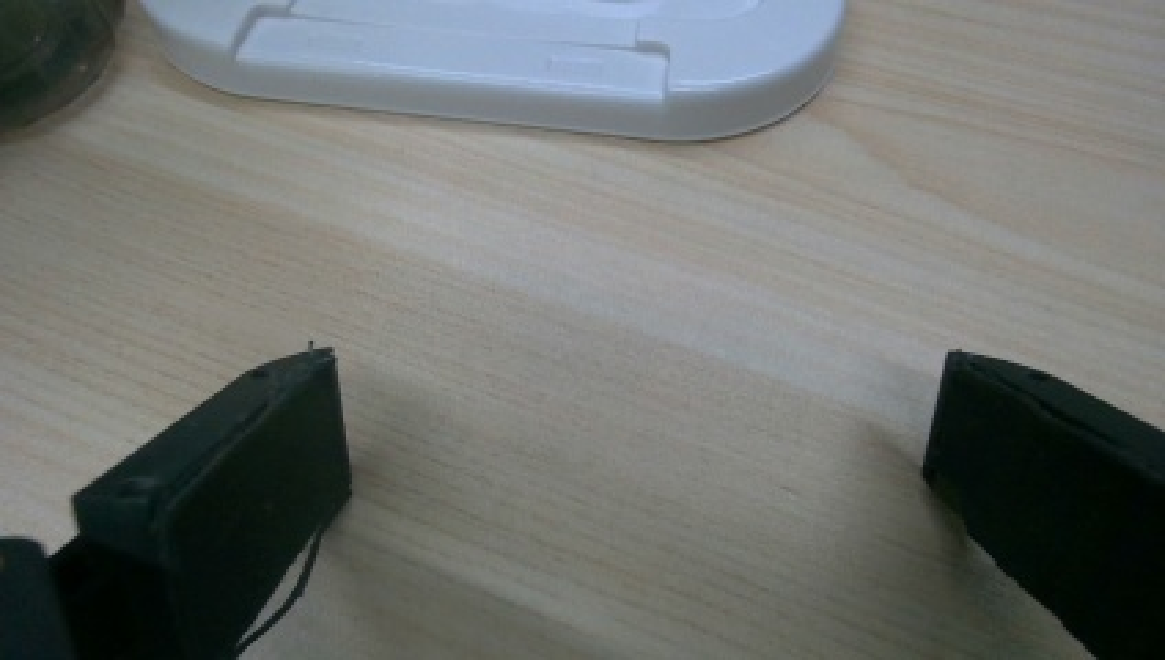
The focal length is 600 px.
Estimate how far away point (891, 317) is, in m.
0.11
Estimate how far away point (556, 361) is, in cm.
10.7
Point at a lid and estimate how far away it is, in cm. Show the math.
Pixel: (523, 70)
Edges: (182, 70), (831, 70)
Apparent size = 831 - 182 = 649 px
True size ≈ 14.6 cm
Distance = focal length * true size / apparent size = 600 * 14.6 / 649 = 13.5 cm
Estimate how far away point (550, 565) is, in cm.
9.1
